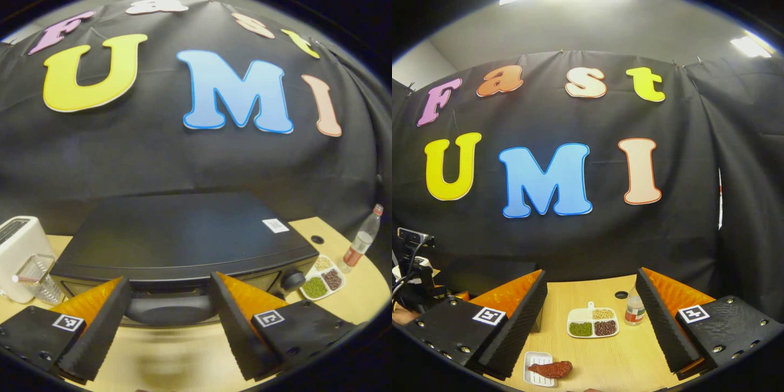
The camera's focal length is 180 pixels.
[INFO] camera proximity the spot at 24,261 vs the spot at 71,207: The spot at 24,261
[INFO] the spot at 82,87 distance to camera: 31.5 centimeters
[INFO] farther one between the spot at 63,291 and the spot at 51,131: The spot at 51,131
[INFO] camera-to-spot at 190,98 distance: 41.2 centimeters
[INFO] the spot at 32,291 depth: 18.7 centimeters
